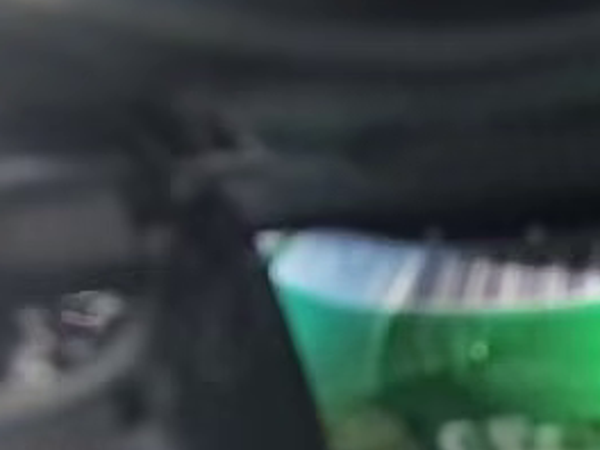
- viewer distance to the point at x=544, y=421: 0.073 meters
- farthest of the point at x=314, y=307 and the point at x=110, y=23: the point at x=314, y=307
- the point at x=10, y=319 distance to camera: 0.061 meters
